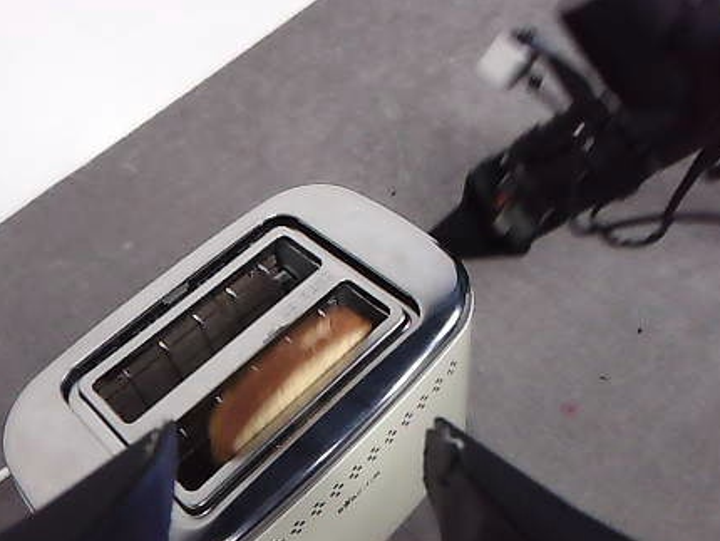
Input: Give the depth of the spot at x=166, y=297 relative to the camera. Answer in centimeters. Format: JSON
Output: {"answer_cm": 43.2}
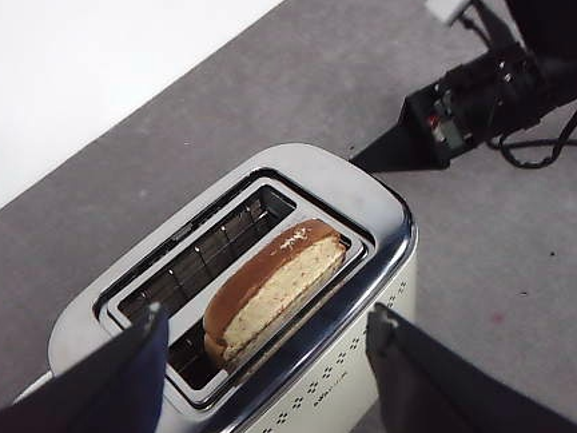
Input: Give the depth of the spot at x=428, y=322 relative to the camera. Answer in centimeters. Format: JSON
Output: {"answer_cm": 56.8}
